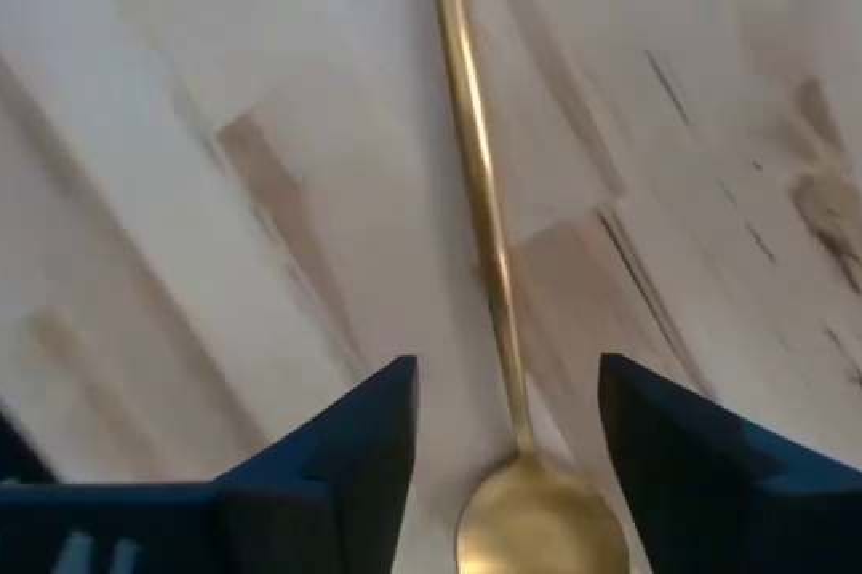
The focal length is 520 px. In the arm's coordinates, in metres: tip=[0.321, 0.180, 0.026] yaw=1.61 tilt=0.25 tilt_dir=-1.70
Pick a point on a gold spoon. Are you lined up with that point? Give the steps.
Gold spoon: at (496, 271)
Where the gripper would land: (536, 314)
Error right in the image ≈ -0.012 m
Error up in the image ≈ 0.011 m
Image right, in the arm's axes = (cos(yaw), sin(yaw)) = (cos(1.61), sin(1.61)) = (-0.039, 0.999)
Image up, in the arm's axes = (-sin(yaw), cos(yaw)) = (-0.999, -0.039)
Move = error right × image right + error up × image up = -0.012 × (-0.039, 0.999) + 0.011 × (-0.999, -0.039) = (-0.011, -0.012) m
New position = tip + move = (0.321, 0.180) + (-0.011, -0.012) = (0.310, 0.168) m
Distance to move = √((-0.011)² + (-0.012)²) = 0.016 m
Lined up (within 0.02 m)? 0.016 < 0.02, so yes
